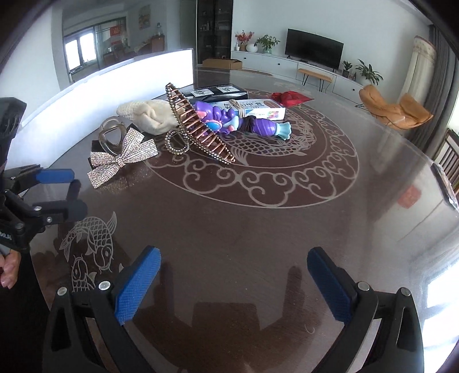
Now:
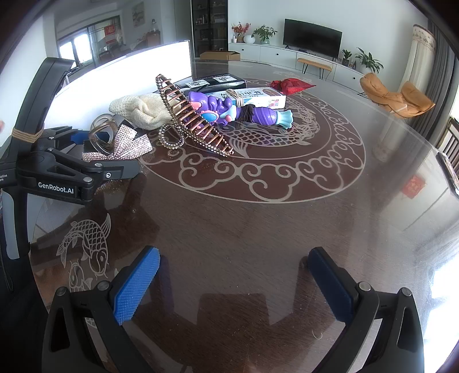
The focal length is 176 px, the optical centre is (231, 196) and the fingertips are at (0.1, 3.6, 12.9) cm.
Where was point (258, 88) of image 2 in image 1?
[259, 99]
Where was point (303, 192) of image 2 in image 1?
[297, 199]
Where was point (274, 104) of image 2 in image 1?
[273, 115]
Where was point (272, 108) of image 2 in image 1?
[271, 120]
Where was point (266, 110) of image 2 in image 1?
[266, 121]
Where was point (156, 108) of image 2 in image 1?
[163, 115]
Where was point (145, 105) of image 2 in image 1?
[152, 111]
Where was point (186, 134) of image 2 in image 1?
[191, 141]
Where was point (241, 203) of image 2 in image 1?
[241, 207]
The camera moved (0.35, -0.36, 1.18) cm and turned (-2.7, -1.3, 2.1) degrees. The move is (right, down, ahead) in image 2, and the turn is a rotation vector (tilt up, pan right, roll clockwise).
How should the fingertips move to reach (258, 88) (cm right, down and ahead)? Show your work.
In image 1: (259, 99)
Lens distortion: too large to triangulate
Depth by eye ≈ 22.7 cm
Right of the camera ≈ 4.0 cm
Down from the camera ≈ -16.4 cm
From the fingertips = (right, down, depth) − fingertips = (4.0, -16.4, 22.7) − (0.1, 3.6, 12.9) = (3.9, -20.0, 9.8) cm
If I closed now, would that point be between the fingertips? no
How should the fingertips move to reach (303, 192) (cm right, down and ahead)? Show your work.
In image 1: (297, 199)
Lens distortion: small
Corrected for the turn = (297, 199) rotated by (2.7, 1.3, -2.1) degrees = (302, 188)
Parallax in y = 188 − 192 = -4 px, too small to triangulate
Depth by eye ≈ 14.0 cm
Right of the camera ≈ 6.0 cm
Down from the camera ≈ -0.3 cm
From the fingertips = (right, down, depth) − fingertips = (6.0, -0.3, 14.0) − (0.1, 3.6, 12.9) = (5.9, -3.9, 1.1) cm
If I closed now, would that point be between the fingertips? no
